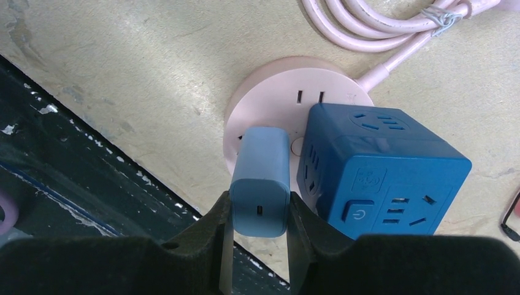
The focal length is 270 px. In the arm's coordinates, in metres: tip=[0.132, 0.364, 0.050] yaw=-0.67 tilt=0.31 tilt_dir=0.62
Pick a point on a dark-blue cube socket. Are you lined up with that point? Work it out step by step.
Dark-blue cube socket: at (380, 166)
Where the gripper would land: (261, 198)
Gap right in the image ≈ 0.046 m
Gap up in the image ≈ 0.037 m
Image right, in the arm's axes = (cos(yaw), sin(yaw)) = (cos(-0.67), sin(-0.67)) = (0.784, -0.621)
Image up, in the arm's axes = (-sin(yaw), cos(yaw)) = (0.621, 0.784)
Move = gap right · image right + gap up · image up = 0.046 · (0.784, -0.621) + 0.037 · (0.621, 0.784) = (0.059, 0.000) m
Target = tip + move = (0.132, 0.364) + (0.059, 0.000) = (0.191, 0.364) m
Length of the move = √(0.059² + 0.000²) = 0.059 m
Lined up (within 0.02 m)? 0.059 ≥ 0.02, so no
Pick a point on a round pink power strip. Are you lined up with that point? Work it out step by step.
Round pink power strip: at (270, 92)
Where the gripper would land: (261, 198)
Gap right in the image ≈ 0.007 m
Gap up in the image ≈ 0.050 m
Image right, in the arm's axes = (cos(yaw), sin(yaw)) = (cos(-0.67), sin(-0.67)) = (0.784, -0.621)
Image up, in the arm's axes = (-sin(yaw), cos(yaw)) = (0.621, 0.784)
Move = gap right · image right + gap up · image up = 0.007 · (0.784, -0.621) + 0.050 · (0.621, 0.784) = (0.037, 0.035) m
Target = tip + move = (0.132, 0.364) + (0.037, 0.035) = (0.169, 0.399) m
Length of the move = √(0.037² + 0.035²) = 0.051 m
Lined up (within 0.02 m)? 0.051 ≥ 0.02, so no
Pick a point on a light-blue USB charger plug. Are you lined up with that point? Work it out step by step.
Light-blue USB charger plug: at (260, 169)
Where the gripper would land: (261, 198)
Gap right in the image ≈ -0.002 m
Gap up in the image ≈ 0.028 m
Image right, in the arm's axes = (cos(yaw), sin(yaw)) = (cos(-0.67), sin(-0.67)) = (0.784, -0.621)
Image up, in the arm's axes = (-sin(yaw), cos(yaw)) = (0.621, 0.784)
Move = gap right · image right + gap up · image up = -0.002 · (0.784, -0.621) + 0.028 · (0.621, 0.784) = (0.016, 0.023) m
Target = tip + move = (0.132, 0.364) + (0.016, 0.023) = (0.148, 0.387) m
Length of the move = √(0.016² + 0.023²) = 0.028 m
Lined up (within 0.02 m)? 0.028 ≥ 0.02, so no
